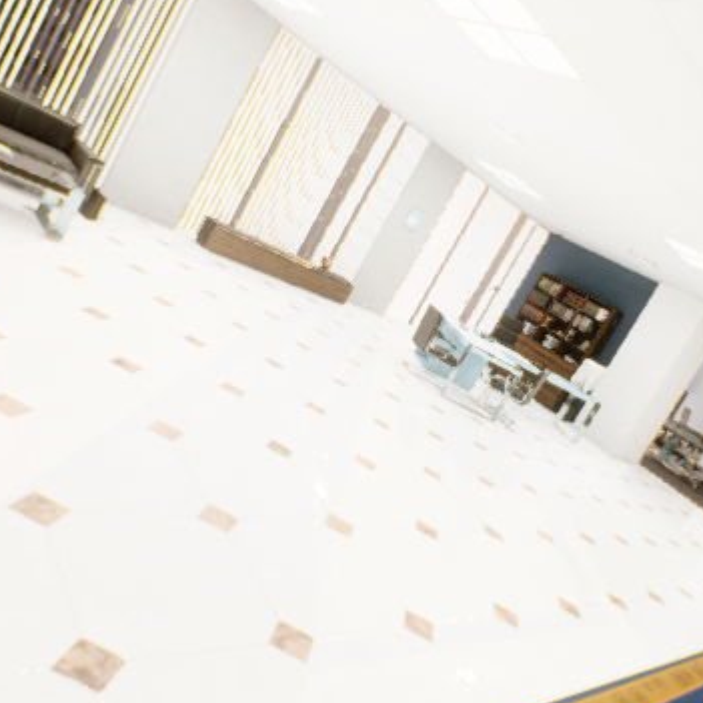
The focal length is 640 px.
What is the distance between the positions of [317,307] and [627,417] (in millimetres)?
5502

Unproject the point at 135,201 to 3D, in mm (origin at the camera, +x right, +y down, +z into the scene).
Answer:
(-2613, -1897, 8578)

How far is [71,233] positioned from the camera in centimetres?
633

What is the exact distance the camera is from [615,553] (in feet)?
18.1

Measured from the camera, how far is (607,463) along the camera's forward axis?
9499 mm

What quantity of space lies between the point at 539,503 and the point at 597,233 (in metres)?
5.32

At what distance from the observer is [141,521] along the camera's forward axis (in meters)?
2.83

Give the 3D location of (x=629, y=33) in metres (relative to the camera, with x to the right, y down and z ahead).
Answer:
(1.42, -1.62, 3.03)

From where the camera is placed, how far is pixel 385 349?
29.0 feet

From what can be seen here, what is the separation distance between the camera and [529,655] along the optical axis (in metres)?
3.25

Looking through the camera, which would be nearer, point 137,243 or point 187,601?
point 187,601

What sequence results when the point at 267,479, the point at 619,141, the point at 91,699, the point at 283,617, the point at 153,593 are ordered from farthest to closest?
1. the point at 619,141
2. the point at 267,479
3. the point at 283,617
4. the point at 153,593
5. the point at 91,699

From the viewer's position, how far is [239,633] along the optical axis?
8.11 ft

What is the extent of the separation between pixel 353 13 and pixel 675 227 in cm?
380

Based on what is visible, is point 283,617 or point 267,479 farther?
point 267,479

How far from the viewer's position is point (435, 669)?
9.15ft

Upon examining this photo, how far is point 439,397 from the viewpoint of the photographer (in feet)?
25.5

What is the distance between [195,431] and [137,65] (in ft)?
20.2

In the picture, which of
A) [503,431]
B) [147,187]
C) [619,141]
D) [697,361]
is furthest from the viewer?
[697,361]

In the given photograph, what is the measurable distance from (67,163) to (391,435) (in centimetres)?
424

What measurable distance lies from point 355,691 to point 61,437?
1.71m

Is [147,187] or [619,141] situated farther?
[147,187]

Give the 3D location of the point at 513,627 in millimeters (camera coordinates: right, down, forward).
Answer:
(907, 1512, 3438)
